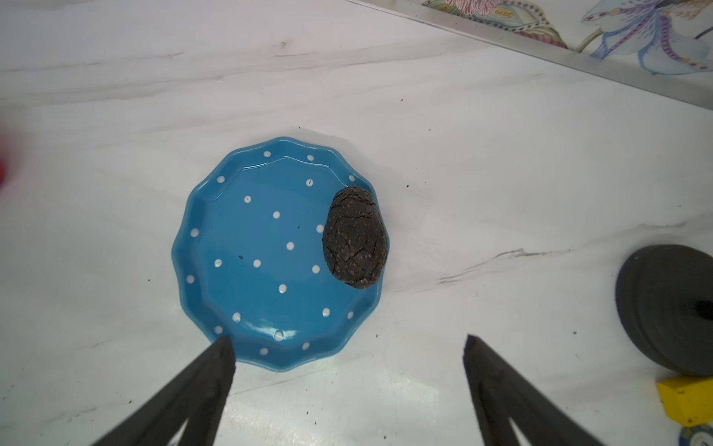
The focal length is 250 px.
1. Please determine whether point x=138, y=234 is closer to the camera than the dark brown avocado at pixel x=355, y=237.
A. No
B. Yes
A.
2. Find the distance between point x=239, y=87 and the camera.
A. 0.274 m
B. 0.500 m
A.
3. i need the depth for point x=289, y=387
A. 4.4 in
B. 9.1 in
B.
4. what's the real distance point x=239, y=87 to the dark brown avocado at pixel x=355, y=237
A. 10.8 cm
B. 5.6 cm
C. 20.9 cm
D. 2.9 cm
C.
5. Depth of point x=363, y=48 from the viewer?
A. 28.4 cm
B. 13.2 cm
A.
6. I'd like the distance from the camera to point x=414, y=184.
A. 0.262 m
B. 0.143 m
A.
